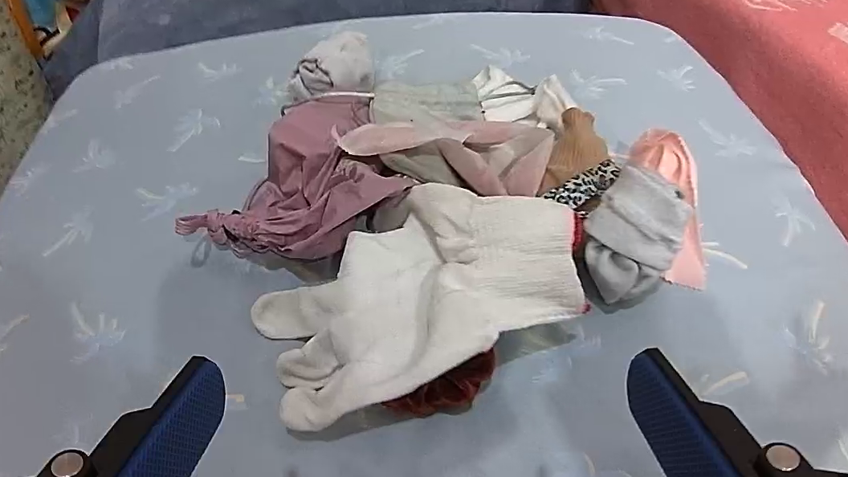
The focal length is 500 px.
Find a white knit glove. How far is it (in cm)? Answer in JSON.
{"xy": [426, 295], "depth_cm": 20.3}
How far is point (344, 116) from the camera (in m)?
0.275
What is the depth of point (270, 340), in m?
0.232
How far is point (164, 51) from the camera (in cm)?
44.4
